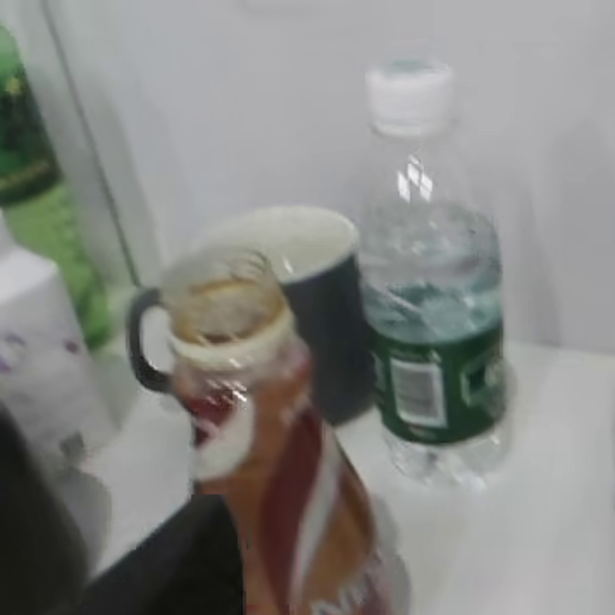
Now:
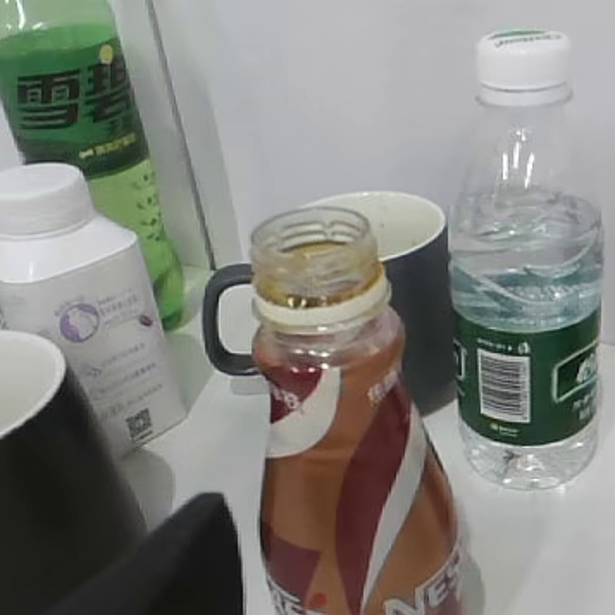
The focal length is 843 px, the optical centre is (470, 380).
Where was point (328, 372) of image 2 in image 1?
[242, 402]
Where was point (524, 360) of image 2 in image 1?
[434, 368]
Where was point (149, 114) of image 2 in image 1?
[60, 140]
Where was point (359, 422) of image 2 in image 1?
[274, 445]
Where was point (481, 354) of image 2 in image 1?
[394, 363]
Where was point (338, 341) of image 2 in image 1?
[249, 373]
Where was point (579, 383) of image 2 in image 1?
[487, 385]
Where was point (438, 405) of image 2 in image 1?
[361, 412]
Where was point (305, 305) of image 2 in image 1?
[216, 342]
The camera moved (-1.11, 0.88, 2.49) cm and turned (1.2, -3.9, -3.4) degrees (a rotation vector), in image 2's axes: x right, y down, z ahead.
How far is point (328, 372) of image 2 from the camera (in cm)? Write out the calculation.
Same point in image 1: (242, 402)
Lens distortion: small
Corrected for the turn = (242, 402) rotated by (-1.2, 3.9, 3.4) degrees = (301, 408)
Disparity in y = 408 - 372 = 36 px
Pixels from centre = 408 - 380 = 28 px
Depth = (focal length * move down - pixels from centre * move ahead) / disparity = (843 * 0.88 - 28 * 2.49) / 36 = (741.84 - 69.72) / 36 = 672.12 / 36 = 18.7 cm
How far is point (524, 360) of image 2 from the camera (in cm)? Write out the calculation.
Same point in image 1: (434, 368)
Lens distortion: small
Corrected for the turn = (434, 368) rotated by (-1.2, 3.9, 3.4) degrees = (492, 385)
Disparity in x = 492 - 524 = -32 px
Pixels from centre = 492 - 470 = 22 px
Depth = (focal length * move right - pixels from centre * move ahead) / disparity = (843 * (-1.11) - 22 * 2.49) / (-32) = (-935.73 - 54.78) / (-32) = -990.51 / (-32) = 31.0 cm
